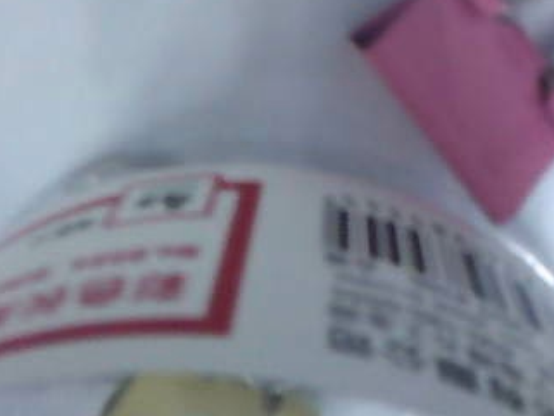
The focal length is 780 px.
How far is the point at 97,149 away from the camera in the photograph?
0.100m

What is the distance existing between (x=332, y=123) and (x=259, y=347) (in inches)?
1.27

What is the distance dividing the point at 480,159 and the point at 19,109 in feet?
0.186

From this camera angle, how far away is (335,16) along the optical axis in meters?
0.090

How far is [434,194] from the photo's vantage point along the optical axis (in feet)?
0.323

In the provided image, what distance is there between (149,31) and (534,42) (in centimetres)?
4.5

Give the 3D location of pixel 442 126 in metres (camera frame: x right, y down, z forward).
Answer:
(0.018, -0.009, 0.085)

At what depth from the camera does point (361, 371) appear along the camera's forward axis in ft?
0.246

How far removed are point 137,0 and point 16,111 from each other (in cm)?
2.2

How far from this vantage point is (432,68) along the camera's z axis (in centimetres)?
8.3

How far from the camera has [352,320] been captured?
0.079m

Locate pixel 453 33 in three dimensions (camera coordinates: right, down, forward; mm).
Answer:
(19, -19, 82)

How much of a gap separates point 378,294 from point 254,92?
0.029m

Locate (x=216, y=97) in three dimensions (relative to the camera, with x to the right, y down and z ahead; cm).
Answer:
(-0.7, -1.4, 9.5)

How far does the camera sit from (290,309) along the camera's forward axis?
79 millimetres

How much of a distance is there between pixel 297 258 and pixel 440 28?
0.029 metres

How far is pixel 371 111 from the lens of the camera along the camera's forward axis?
94 millimetres

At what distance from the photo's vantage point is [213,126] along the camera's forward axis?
9.7 cm
